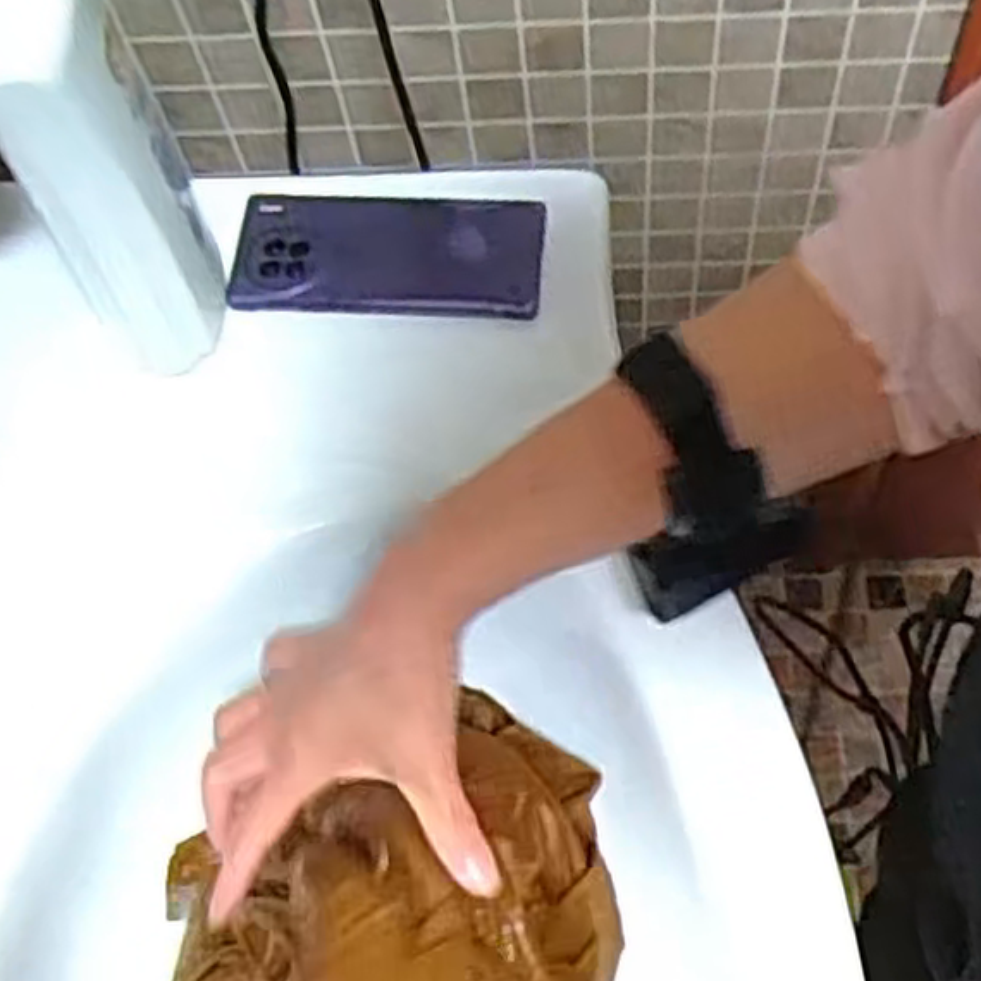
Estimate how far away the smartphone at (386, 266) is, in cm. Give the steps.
Edges: (236, 249), (542, 262)
Real size across the view ≈ 16.6 cm
Size in the image = √((542 - 236)² + (262 - 249)²) = 306 px
Focal length ≈ 1190 px
Distance = focal length · real size / size in the image = 1190 · 16.6 / 306 = 64.6 cm
